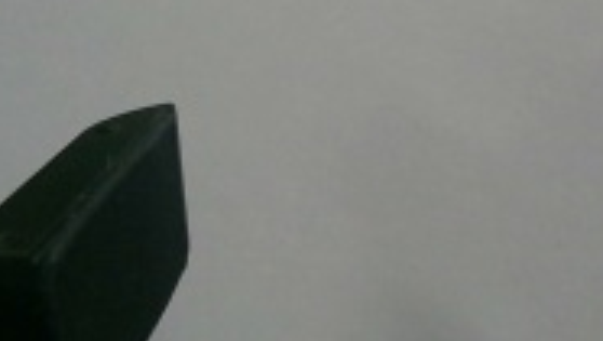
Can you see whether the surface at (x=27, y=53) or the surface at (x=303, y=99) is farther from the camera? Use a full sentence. As for the surface at (x=27, y=53) and the surface at (x=303, y=99), the farther away is the surface at (x=27, y=53).
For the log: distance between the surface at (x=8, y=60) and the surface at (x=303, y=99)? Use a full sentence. Taking depth into account, the surface at (x=8, y=60) and the surface at (x=303, y=99) are 0.124 m apart.
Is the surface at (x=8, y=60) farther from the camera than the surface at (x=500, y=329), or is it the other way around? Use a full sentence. Checking the surface at (x=8, y=60) against the surface at (x=500, y=329), the farther from the camera turns out to be the surface at (x=8, y=60).
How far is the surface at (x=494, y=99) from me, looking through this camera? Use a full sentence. The image puts the surface at (x=494, y=99) at a depth of 0.224 m.
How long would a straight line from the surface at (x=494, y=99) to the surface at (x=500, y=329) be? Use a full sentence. The surface at (x=494, y=99) and the surface at (x=500, y=329) are 0.074 m apart.
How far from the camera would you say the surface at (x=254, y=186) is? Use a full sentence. Looking through the camera, the surface at (x=254, y=186) is about 0.233 m away.
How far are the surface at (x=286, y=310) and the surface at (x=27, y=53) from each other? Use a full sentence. The distance of the surface at (x=286, y=310) from the surface at (x=27, y=53) is about 0.154 m.
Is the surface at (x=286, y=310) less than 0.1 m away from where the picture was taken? No
